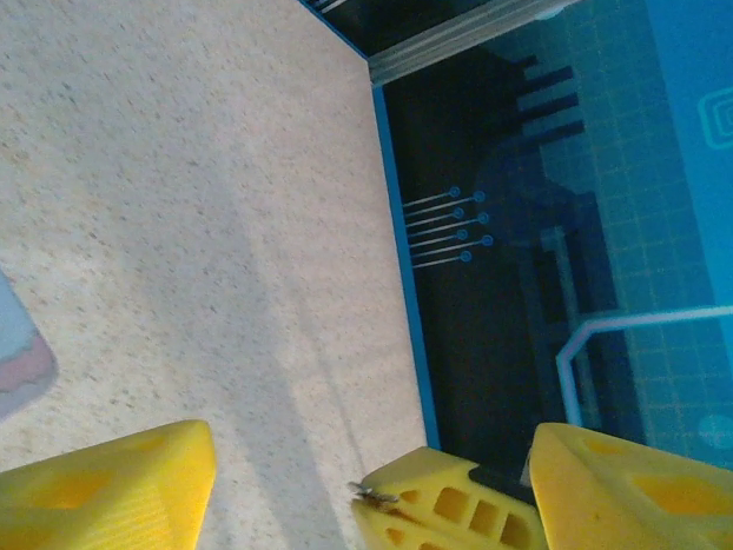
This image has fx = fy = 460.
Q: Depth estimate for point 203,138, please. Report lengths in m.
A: 0.419
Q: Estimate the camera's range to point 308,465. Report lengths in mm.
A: 459
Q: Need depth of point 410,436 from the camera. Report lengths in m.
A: 0.663
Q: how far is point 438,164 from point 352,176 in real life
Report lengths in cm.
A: 20.1
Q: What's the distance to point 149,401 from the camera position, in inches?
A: 12.8
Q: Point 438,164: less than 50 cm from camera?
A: nope
